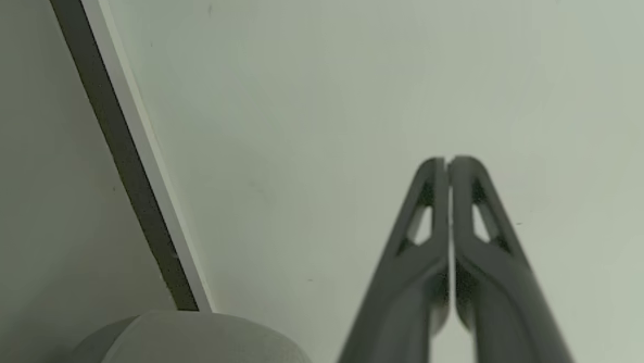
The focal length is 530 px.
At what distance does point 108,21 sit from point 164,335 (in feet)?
1.310

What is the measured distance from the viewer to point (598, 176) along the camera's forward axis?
68.8 cm

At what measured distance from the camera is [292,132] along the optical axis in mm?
752

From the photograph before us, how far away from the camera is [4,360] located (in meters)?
0.688

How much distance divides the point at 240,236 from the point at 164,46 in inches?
12.85

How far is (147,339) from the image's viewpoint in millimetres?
736

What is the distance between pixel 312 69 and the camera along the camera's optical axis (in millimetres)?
685

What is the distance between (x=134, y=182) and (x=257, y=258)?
222 mm

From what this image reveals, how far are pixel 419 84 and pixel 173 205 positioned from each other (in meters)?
0.431

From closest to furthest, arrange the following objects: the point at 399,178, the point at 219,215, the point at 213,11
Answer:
the point at 213,11
the point at 399,178
the point at 219,215

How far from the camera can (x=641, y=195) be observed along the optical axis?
0.690 m

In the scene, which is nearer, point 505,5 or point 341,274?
point 505,5

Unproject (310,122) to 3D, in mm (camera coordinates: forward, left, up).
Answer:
(737, 14, 81)

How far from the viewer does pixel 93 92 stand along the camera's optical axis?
772mm

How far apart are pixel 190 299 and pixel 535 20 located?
744 millimetres

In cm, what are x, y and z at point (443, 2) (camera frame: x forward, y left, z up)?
(59.2, -14.0, 20.9)

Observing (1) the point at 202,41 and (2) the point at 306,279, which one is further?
(2) the point at 306,279

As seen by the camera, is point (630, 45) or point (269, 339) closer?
point (630, 45)

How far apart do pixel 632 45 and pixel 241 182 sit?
57.3 cm

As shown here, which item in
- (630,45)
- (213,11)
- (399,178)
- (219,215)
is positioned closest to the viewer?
(630,45)

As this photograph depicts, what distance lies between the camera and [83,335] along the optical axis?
0.813 m

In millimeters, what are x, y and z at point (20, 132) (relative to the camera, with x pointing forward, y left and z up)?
(684, 342, 60)

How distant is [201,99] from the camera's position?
751 mm
